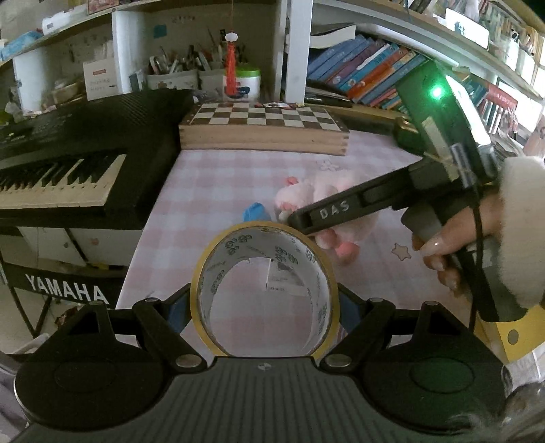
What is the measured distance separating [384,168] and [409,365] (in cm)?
42.2

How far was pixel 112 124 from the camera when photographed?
40.1 centimetres

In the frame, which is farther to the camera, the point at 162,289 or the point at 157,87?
the point at 157,87

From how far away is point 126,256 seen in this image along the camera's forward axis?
3.029ft

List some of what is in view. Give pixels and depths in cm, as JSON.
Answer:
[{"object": "black Yamaha keyboard", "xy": [68, 160], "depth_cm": 35.4}, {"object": "pink checked desk mat", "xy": [211, 191], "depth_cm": 32.8}, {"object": "wooden chessboard box", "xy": [264, 131], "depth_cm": 39.3}]

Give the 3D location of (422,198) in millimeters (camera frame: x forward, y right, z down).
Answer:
(137, 100, -18)

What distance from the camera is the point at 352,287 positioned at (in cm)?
23.0

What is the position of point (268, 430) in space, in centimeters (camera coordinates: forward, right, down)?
(3.8, 0.1, 4.0)

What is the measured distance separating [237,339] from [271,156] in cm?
29.7

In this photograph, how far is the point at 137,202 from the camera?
293 mm

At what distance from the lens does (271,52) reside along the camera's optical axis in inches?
24.38

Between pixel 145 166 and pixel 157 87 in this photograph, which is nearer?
pixel 145 166

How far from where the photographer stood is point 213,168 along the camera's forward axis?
0.369m

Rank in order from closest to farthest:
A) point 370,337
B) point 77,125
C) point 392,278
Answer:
point 370,337, point 392,278, point 77,125

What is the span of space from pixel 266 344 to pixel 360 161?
13.86 inches

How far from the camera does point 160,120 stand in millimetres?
398

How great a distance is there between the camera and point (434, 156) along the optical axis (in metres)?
0.119

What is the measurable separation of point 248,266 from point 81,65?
933mm
